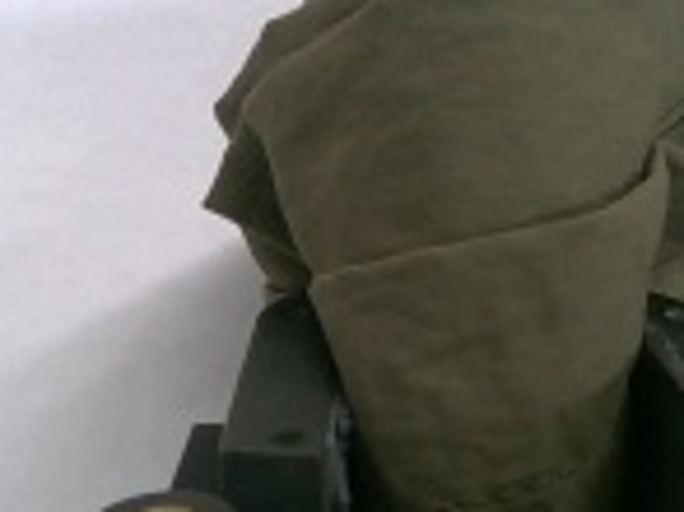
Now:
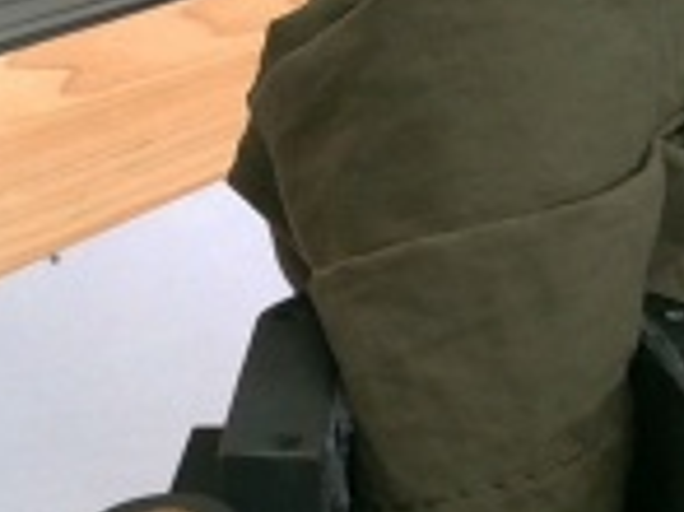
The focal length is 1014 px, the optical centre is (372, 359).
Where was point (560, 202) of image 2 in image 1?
moved
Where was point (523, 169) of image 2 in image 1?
moved
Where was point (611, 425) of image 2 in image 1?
on the gripper
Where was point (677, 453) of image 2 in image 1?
on the gripper
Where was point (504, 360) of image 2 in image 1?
moved
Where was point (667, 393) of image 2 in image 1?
on the gripper
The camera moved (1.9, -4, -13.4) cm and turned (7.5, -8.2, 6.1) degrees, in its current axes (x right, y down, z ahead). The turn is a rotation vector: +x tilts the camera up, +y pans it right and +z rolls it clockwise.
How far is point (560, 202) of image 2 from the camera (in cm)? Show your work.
In image 1: it moved, so can't triangulate
Depth by eye ≈ 7.8 cm
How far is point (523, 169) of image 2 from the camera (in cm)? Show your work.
In image 1: it moved, so can't triangulate
Depth by eye ≈ 7.7 cm
